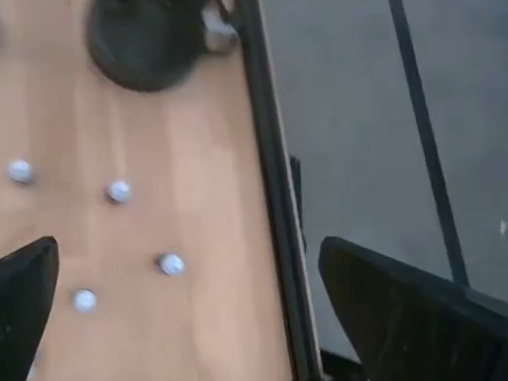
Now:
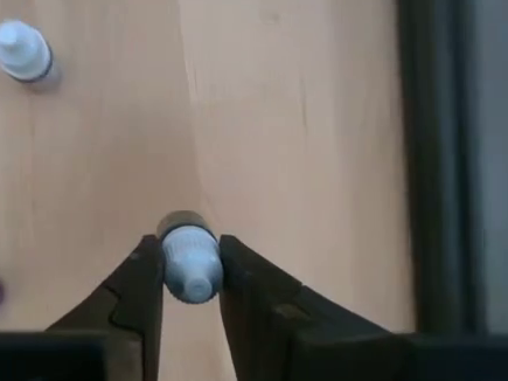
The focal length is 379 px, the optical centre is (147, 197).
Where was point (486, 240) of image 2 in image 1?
[310, 272]
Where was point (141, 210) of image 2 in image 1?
[158, 257]
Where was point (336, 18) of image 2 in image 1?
[239, 176]
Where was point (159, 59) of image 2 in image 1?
[166, 192]
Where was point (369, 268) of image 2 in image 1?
[262, 287]
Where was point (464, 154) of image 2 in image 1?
[294, 234]
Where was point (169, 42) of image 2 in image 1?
[170, 185]
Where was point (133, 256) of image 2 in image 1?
on the gripper
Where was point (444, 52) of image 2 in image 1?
[281, 192]
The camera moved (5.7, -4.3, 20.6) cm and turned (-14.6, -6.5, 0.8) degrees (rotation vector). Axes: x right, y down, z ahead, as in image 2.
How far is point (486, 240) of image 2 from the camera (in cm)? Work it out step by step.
Same point in image 1: (310, 272)
Lens distortion: too large to triangulate
Depth by eye ~ 17.5 cm
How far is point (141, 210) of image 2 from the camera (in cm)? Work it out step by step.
Same point in image 1: (158, 257)
Lens distortion: small
Without the rotation = (158, 257) rotated by (14.6, 6.5, -0.8) degrees = (202, 159)
Parallax in x = 202 - 141 = 61 px
Pixels from centre = 202 - 147 = 55 px
Depth = (focal length * move right - pixels from centre * move ahead) / parallax = (379 * 5.7 - 55 * 20.6) / 61 = (2160.3 - 1133) / 61 = 1027.3 / 61 = 16.8 cm
